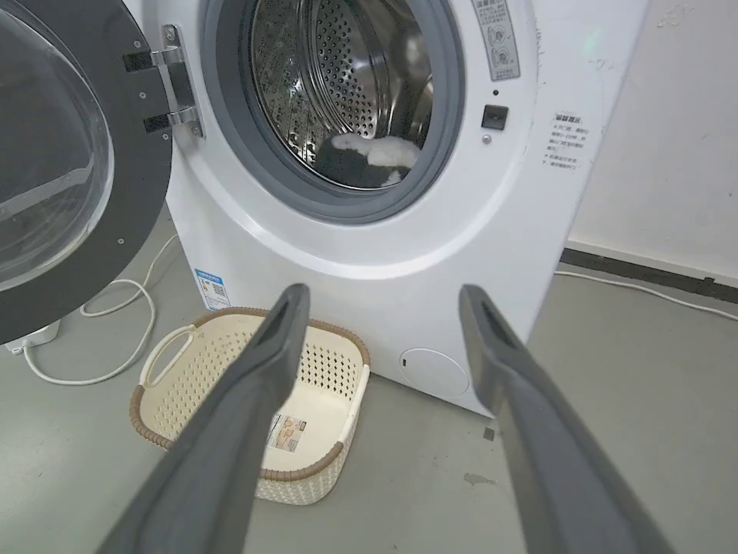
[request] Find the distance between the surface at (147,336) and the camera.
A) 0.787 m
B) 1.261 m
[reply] A)
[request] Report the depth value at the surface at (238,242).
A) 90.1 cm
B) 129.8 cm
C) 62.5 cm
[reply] C)
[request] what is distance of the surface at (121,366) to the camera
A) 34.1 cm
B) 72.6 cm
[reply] B)
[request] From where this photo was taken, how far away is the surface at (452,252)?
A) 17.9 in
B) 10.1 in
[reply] A)
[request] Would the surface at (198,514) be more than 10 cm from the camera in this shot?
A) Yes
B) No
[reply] B)
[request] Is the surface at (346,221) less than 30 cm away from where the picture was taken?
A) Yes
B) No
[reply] B)
